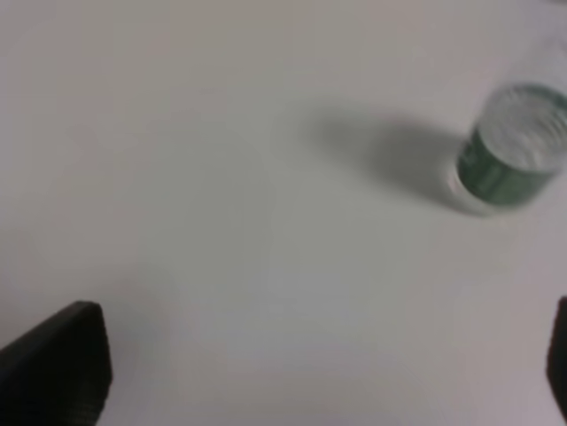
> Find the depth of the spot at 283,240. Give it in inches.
14.4 inches.
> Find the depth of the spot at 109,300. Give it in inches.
13.6 inches.
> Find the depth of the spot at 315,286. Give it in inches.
13.8 inches.
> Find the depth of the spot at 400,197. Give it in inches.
14.9 inches.
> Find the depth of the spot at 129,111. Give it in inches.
16.6 inches.
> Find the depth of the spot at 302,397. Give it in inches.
12.4 inches.
